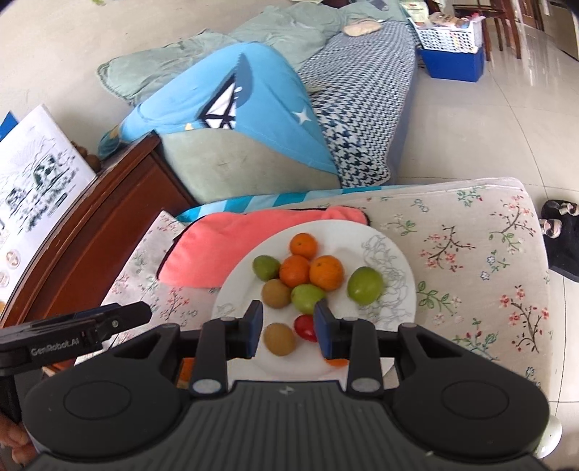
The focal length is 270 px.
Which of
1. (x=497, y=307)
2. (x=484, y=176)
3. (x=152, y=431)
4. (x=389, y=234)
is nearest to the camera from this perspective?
(x=152, y=431)

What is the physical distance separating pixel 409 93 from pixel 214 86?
3.136 feet

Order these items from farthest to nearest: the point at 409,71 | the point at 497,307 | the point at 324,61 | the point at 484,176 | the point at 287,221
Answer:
1. the point at 409,71
2. the point at 324,61
3. the point at 484,176
4. the point at 287,221
5. the point at 497,307

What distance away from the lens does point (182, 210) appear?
0.536 metres

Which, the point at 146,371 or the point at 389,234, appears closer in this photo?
the point at 146,371

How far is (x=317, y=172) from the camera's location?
0.385 m

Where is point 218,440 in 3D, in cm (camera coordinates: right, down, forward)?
(-1.2, 3.6, 3.9)

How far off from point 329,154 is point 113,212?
377mm

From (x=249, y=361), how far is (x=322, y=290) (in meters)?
0.096

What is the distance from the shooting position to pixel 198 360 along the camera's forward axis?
0.066 m

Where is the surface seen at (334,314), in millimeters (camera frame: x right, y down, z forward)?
(44, 64, 237)

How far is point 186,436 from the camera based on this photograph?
0.128 feet

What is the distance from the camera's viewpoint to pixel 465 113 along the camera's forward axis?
2.939 feet

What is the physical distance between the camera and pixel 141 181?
1.474 ft

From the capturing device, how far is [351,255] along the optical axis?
0.266 m

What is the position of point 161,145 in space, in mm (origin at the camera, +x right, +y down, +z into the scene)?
(-244, -194, 470)

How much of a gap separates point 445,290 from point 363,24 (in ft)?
4.935

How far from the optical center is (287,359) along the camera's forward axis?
0.735ft

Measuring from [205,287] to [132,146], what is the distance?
1.050ft

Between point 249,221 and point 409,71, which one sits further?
point 409,71

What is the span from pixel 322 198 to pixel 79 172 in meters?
0.440

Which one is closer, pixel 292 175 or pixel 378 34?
pixel 292 175

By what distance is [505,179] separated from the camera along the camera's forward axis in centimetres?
24.1
